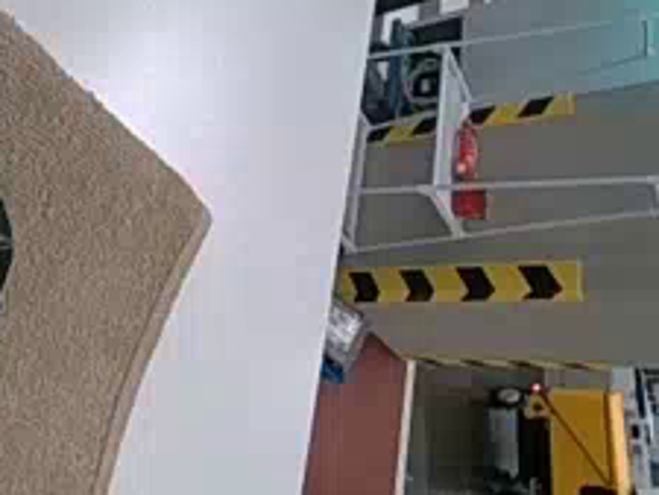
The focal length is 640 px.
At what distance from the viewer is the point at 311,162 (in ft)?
1.476

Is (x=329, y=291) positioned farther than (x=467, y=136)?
No

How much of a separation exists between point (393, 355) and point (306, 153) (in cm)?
261.5

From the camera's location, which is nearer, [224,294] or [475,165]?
[224,294]

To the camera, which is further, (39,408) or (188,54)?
(188,54)

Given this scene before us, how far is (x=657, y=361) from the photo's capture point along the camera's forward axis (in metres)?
2.462

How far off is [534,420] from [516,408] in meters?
0.134

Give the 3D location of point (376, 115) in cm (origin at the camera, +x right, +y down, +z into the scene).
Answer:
(17.8, -54.1, 266.5)

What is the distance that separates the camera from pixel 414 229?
224.5 centimetres

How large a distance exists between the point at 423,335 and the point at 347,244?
549 millimetres

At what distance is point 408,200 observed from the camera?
2.308 m

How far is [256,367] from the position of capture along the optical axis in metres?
0.370

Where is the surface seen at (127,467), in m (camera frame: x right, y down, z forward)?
(-0.090, 0.098, 0.272)

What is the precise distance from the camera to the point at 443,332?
250.3 centimetres

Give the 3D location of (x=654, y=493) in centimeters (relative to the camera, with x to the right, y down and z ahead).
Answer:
(363.7, 280.6, 795.1)

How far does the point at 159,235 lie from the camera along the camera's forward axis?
0.284 meters

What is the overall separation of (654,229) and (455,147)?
589 millimetres

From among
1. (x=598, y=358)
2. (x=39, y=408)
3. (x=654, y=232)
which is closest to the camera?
(x=39, y=408)

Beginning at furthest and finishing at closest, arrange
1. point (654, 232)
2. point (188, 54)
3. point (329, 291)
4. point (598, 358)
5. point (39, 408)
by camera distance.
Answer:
point (598, 358)
point (654, 232)
point (329, 291)
point (188, 54)
point (39, 408)

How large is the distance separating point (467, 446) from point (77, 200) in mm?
4017

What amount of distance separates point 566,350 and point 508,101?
92.4 centimetres

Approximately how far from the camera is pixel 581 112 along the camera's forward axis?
2226mm

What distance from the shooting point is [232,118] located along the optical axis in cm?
36.6
